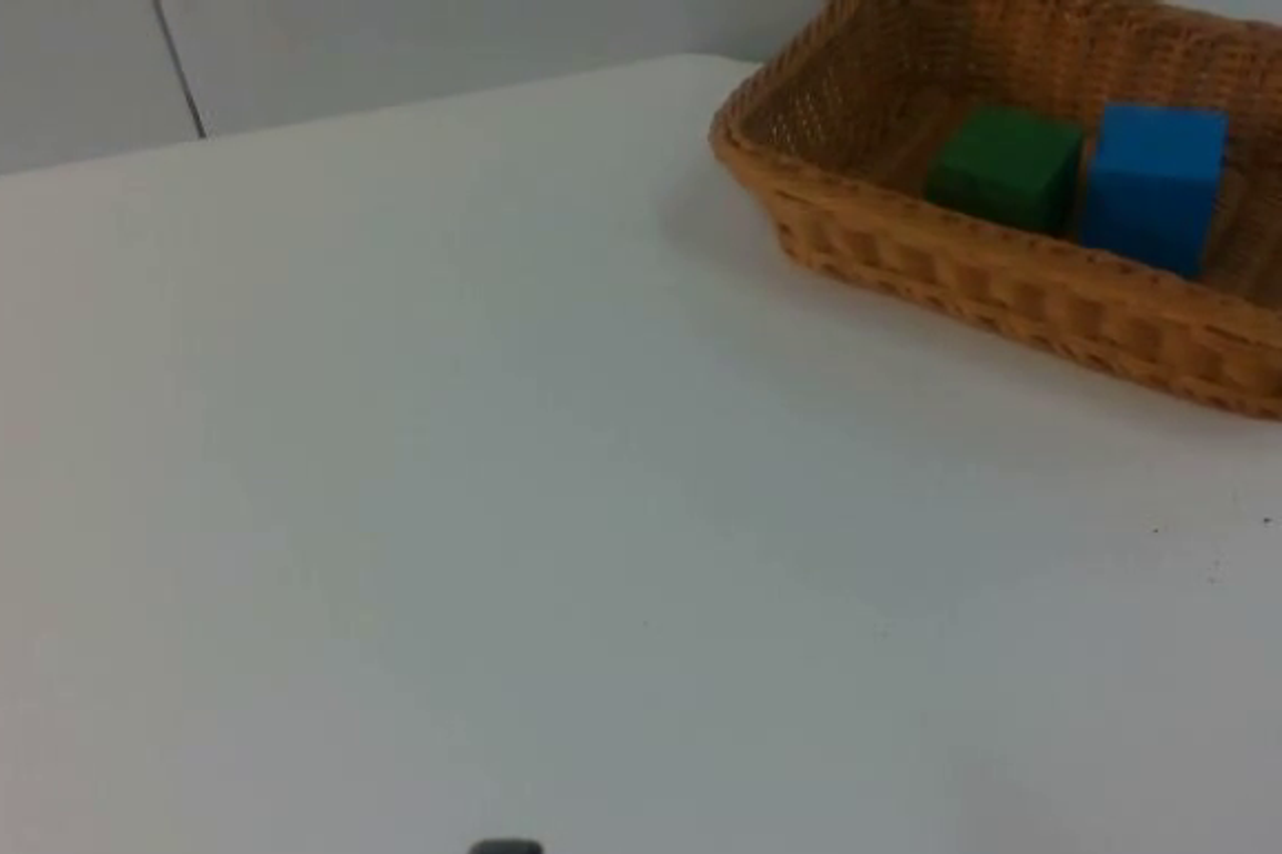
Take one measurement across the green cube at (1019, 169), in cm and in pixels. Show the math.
True size ≈ 5.7 cm
Endpoints: (942, 148), (1077, 185)
Size in the image = √((1077 − 942)² + (185 − 148)²) = 140 px
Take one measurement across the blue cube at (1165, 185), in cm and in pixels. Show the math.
True size ≈ 4.9 cm
Endpoints: (1090, 169), (1215, 197)
Size in the image = √((1215 − 1090)² + (197 − 169)²) = 128 px
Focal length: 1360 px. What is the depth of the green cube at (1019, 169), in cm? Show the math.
Depth = focal length × true size / size in the image = 1360 × 5.7 / 140 = 55.4 cm
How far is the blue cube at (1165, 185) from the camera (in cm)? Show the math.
Depth = focal length × true size / size in the image = 1360 × 4.9 / 128 = 52.1 cm
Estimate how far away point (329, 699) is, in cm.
48.8
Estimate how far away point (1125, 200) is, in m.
0.555
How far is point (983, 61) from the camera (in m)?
0.665
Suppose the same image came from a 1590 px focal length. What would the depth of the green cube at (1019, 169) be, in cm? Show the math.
Depth = focal length × true size / size in the image = 1590 × 5.7 / 140 = 64.7 cm
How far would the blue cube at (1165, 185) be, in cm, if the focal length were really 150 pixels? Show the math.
Depth = focal length × true size / size in the image = 150 × 4.9 / 128 = 5.7 cm
